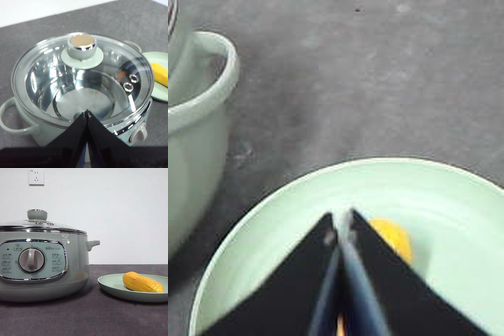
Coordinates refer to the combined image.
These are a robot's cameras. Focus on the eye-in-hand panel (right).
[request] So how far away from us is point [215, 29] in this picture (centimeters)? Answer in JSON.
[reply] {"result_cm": 57.4}
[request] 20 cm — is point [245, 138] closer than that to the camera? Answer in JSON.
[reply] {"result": false}
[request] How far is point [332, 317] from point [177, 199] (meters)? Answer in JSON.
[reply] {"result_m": 0.264}
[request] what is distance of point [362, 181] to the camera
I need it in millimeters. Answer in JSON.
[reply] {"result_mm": 410}
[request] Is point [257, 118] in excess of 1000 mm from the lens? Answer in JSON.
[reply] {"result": false}
